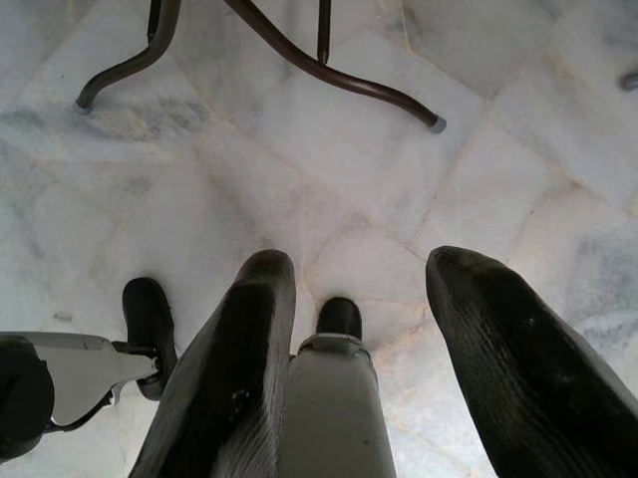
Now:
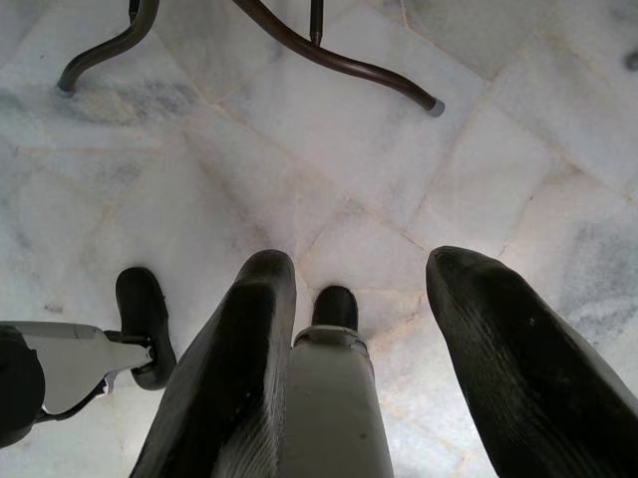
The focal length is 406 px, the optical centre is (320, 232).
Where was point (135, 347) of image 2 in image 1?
[141, 357]
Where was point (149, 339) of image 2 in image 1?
[154, 349]
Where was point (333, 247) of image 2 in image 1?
[338, 259]
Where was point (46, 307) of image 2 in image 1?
[55, 316]
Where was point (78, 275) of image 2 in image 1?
[88, 284]
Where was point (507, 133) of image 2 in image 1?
[508, 150]
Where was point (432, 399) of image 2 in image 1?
[436, 412]
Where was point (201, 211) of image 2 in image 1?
[210, 223]
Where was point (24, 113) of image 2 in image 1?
[43, 128]
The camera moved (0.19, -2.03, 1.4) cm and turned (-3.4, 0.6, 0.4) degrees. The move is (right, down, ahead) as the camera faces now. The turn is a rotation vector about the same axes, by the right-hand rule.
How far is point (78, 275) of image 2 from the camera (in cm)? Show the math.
In image 1: (88, 284)
Lens distortion: small
With the camera's turn undone = (88, 284) rotated by (3.4, -0.6, -0.4) degrees = (84, 262)
Disparity in y = 262 − 275 = -13 px
Pixels from centre = 262 − 232 = 30 px
Depth = (focal length × move down − pixels from centre × move ahead) ÷ disparity = (406 × (-2.03) − 30 × 1.4) ÷ (-13) = (-824.18 − 42) ÷ (-13) = -866.18 ÷ (-13) = 66.6 cm
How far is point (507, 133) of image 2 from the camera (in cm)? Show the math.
In image 1: (508, 150)
Lens distortion: small
With the camera's turn undone = (508, 150) rotated by (3.4, -0.6, -0.4) degrees = (505, 124)
Disparity in y = 124 − 133 = -9 px, too small to triangulate
Depth by eye ≈ 66.7 cm
